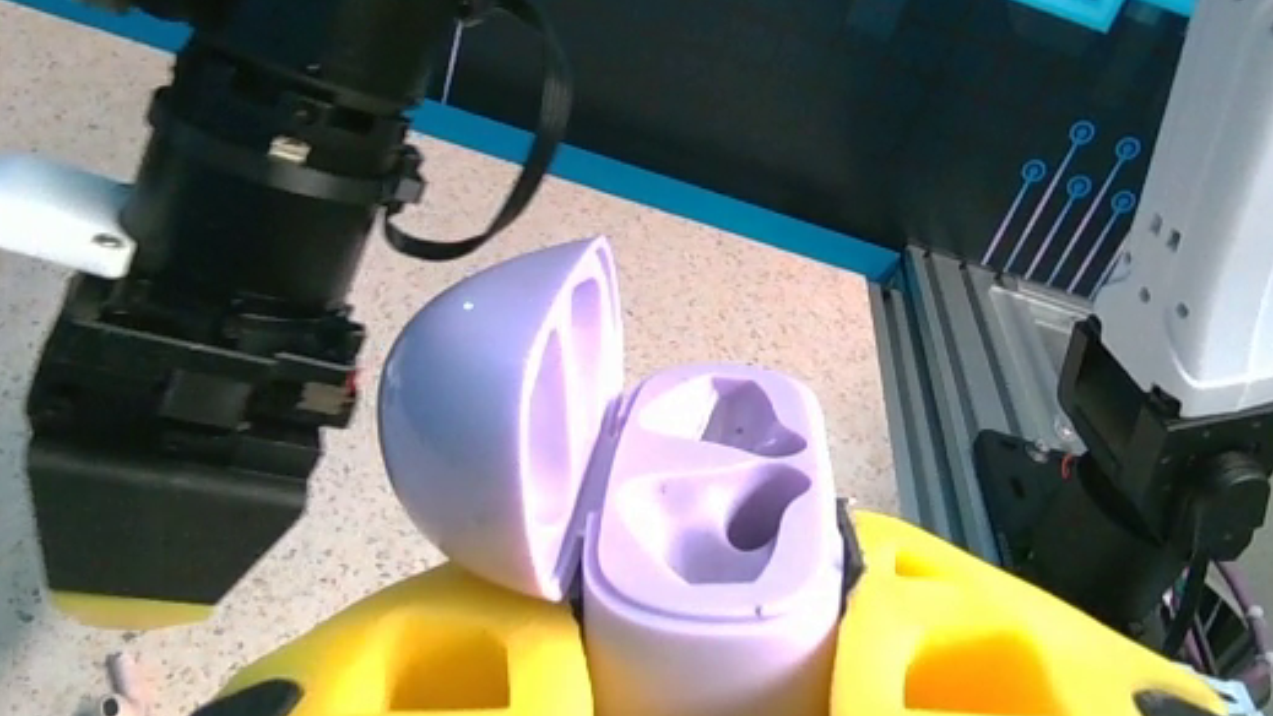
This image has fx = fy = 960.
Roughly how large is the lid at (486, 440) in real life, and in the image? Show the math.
Physical size ≈ 2.6 cm
Edges: (455, 559), (536, 254)
Apparent size = √((536 - 455)² + (559 - 254)²) = 316 px
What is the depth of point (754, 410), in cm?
9.1
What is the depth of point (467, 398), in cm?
6.8
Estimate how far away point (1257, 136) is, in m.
0.304
